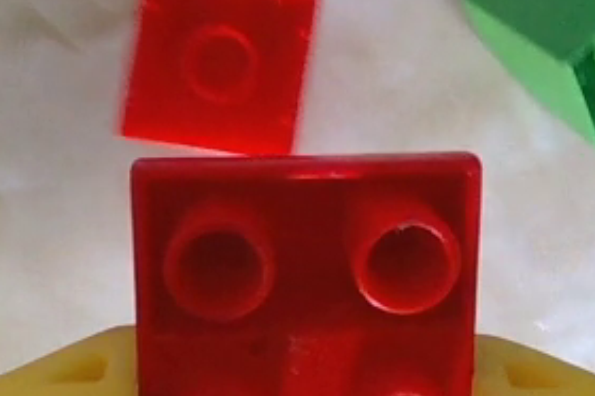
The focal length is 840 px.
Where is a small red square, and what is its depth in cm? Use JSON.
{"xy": [222, 58], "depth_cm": 15.1}
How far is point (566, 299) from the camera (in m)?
0.176
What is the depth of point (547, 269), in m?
0.176
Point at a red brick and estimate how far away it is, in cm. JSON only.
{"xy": [304, 356], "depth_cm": 7.8}
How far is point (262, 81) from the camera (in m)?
0.151
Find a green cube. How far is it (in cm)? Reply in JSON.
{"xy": [589, 11], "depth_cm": 14.8}
